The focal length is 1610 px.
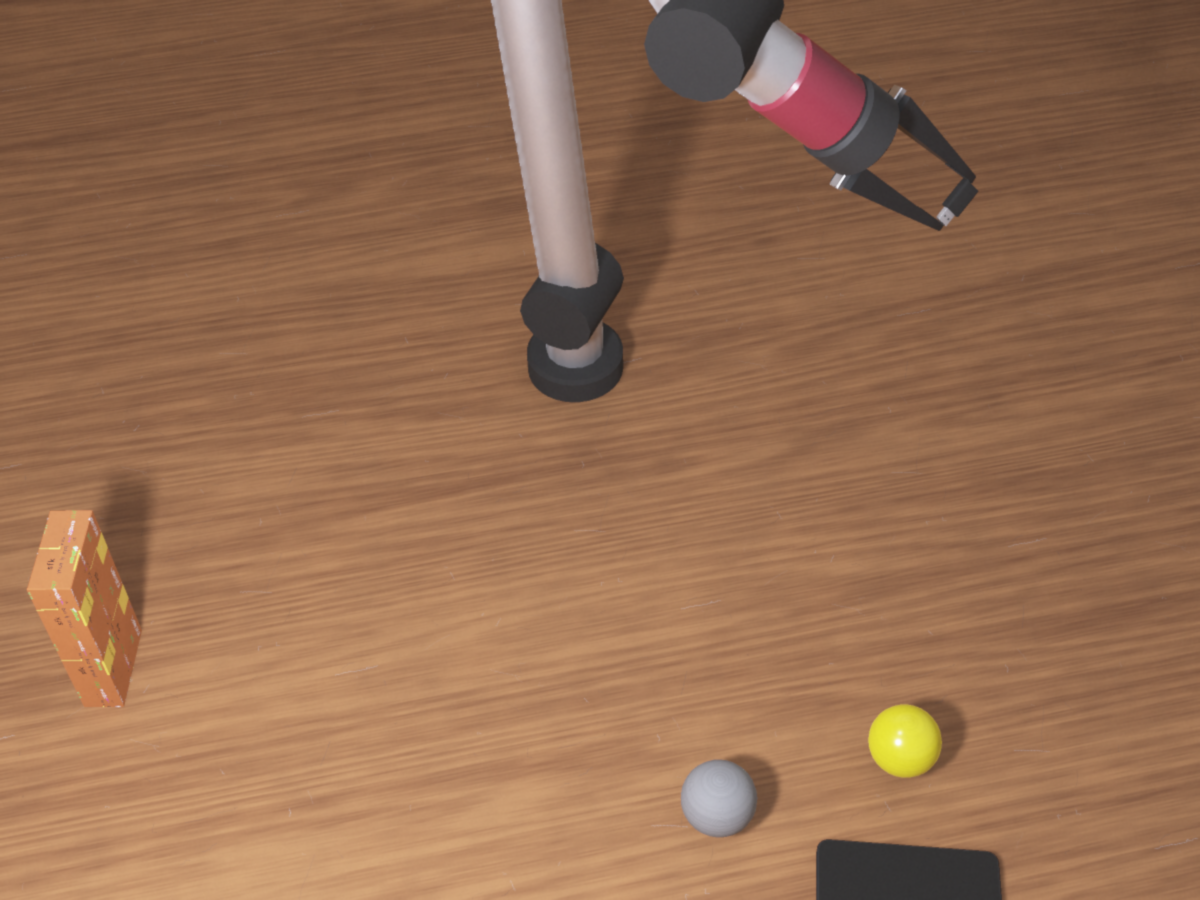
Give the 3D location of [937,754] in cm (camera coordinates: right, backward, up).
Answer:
(29.8, -142.4, -26.9)

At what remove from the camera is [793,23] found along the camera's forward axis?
7.266 ft

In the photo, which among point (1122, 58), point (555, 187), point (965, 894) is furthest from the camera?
point (1122, 58)

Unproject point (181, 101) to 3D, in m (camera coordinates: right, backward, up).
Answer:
(-0.552, -2.126, 0.460)

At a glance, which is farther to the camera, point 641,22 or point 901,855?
point 641,22

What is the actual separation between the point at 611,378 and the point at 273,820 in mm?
599

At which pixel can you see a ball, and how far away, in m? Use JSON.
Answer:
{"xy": [905, 741], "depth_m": 1.410}

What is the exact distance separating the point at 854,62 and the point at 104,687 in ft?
4.179

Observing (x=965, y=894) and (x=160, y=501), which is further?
(x=160, y=501)

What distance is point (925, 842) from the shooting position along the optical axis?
1.411m

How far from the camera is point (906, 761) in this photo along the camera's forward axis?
1.412m

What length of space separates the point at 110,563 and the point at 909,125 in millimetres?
812

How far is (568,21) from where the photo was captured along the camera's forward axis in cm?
222.8

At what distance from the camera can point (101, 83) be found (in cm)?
215.5

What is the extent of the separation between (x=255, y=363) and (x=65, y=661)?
18.26 inches

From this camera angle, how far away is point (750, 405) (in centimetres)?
175.3

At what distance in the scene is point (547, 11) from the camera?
1.430 meters

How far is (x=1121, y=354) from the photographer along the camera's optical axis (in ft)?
5.880
